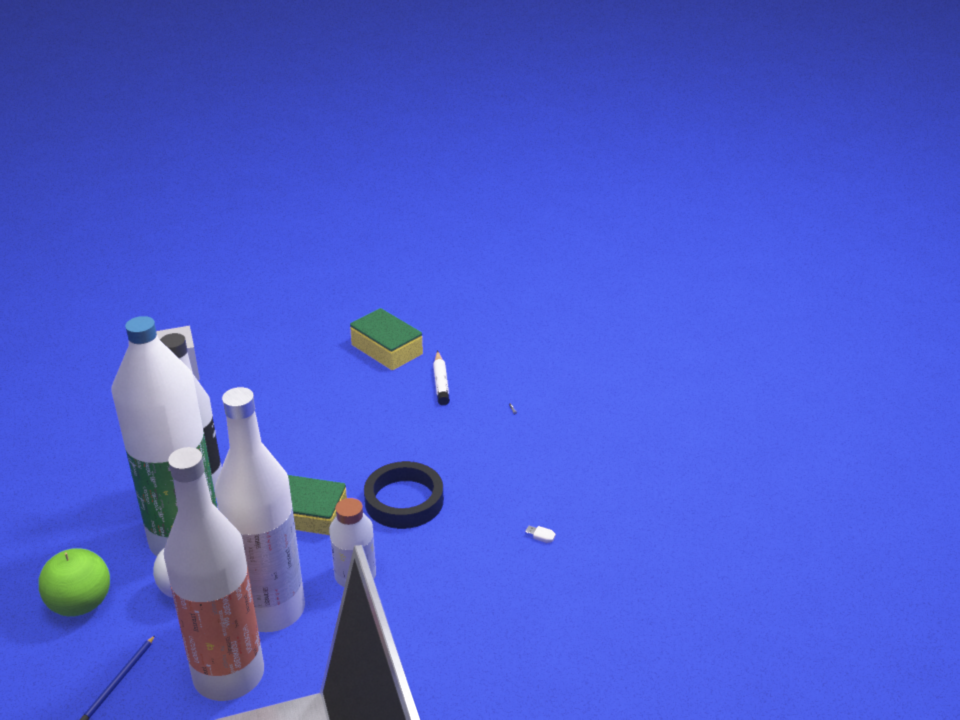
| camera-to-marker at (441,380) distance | 5.3 ft |
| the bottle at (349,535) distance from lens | 4.1 ft |
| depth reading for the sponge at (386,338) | 5.4 ft |
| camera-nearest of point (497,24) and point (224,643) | point (224,643) |
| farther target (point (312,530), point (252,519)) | point (312,530) |
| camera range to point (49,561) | 4.1 ft |
